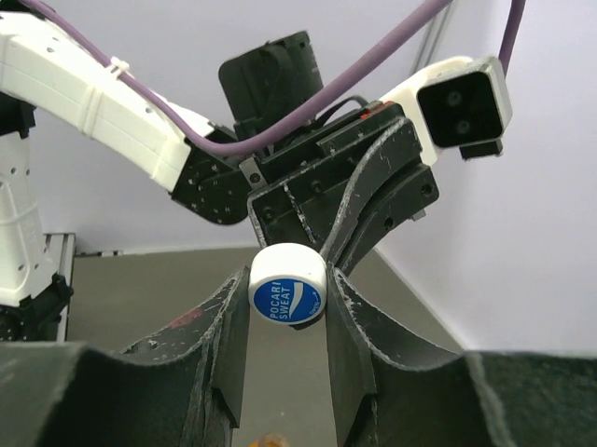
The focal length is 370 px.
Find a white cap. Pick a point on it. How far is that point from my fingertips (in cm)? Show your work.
Where the fingertips would meet: at (289, 276), depth ≈ 14.9 cm
White cap: at (286, 278), depth ≈ 12.8 cm
Forward = object depth - fingertip depth = 12.8 - 14.9 = -2.1 cm
Right of the fingertips ≈ 0.0 cm
Down from the fingertips ≈ -0.2 cm
Total distance = sqrt(forward^2 + right^2 + down^2) = sqrt((-2.1)^2 + 0.0^2 + (-0.2)^2) = 2.1 cm
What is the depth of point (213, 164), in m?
0.286
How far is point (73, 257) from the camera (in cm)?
72.3
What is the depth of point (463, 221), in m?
0.784
